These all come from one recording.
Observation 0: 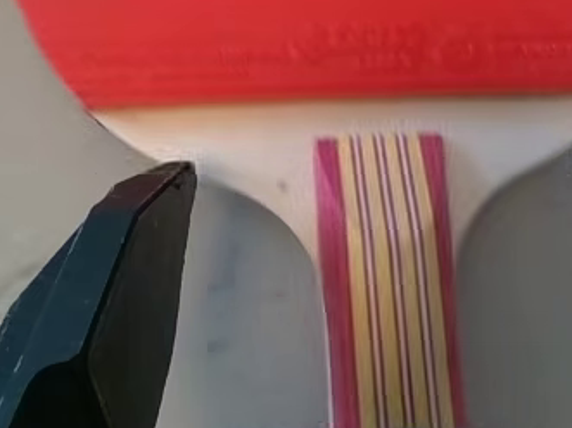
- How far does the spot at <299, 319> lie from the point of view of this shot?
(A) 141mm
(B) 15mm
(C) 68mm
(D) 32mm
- A
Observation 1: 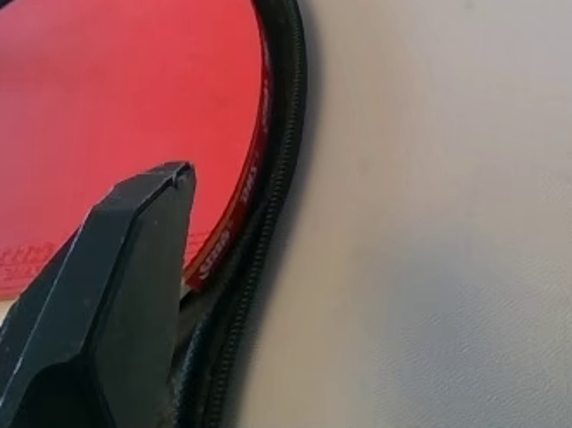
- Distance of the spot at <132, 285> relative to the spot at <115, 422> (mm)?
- 17mm
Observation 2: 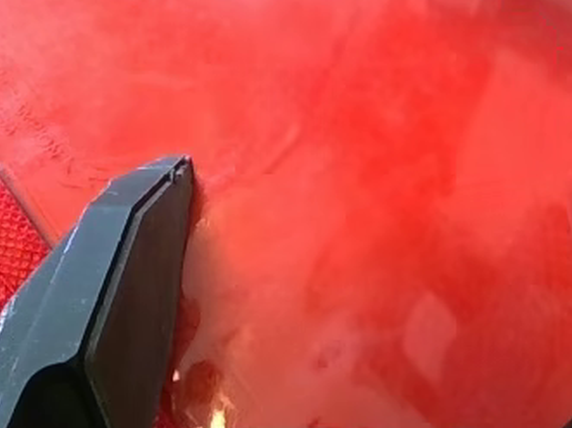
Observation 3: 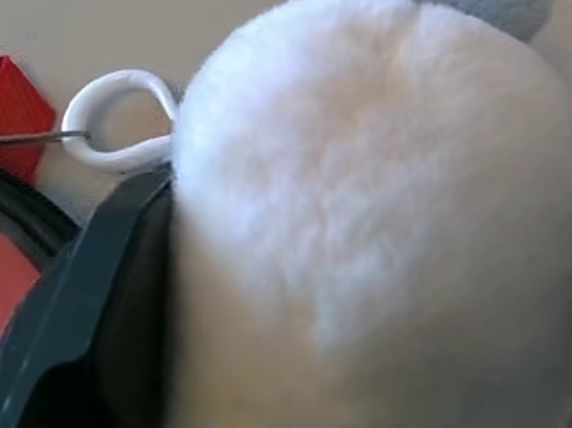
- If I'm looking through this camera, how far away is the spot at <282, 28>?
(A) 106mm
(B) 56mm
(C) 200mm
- A
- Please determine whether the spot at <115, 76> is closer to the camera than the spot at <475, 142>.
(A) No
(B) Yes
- A
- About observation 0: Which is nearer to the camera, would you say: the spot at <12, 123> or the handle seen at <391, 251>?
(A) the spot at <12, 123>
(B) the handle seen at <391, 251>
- B
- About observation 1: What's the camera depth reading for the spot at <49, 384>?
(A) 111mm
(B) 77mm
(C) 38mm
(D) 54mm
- B
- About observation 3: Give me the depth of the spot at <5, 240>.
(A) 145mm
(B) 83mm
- A
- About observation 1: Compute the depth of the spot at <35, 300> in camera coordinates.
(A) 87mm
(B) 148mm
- A
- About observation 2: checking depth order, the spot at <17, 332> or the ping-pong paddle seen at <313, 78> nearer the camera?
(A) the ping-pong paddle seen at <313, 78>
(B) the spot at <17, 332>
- B
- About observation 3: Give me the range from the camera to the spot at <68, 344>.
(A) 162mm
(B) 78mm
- B
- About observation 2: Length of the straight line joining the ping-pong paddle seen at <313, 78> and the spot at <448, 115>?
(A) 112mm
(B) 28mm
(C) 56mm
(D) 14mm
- B
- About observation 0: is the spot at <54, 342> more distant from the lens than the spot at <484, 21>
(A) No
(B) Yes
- A
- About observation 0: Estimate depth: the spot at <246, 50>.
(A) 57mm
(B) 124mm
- B
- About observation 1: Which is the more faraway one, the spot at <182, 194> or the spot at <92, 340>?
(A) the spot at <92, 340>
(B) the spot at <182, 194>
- B
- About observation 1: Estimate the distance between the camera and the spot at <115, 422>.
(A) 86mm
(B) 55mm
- A
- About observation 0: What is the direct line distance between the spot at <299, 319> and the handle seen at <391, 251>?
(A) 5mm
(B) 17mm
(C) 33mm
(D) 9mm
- C
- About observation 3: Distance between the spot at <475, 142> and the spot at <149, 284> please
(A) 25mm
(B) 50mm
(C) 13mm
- B
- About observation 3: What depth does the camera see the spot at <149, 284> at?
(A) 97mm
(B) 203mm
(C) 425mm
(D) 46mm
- A
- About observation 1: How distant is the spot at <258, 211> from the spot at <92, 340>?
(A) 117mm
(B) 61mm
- A
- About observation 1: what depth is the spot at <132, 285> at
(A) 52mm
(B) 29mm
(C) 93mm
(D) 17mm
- C
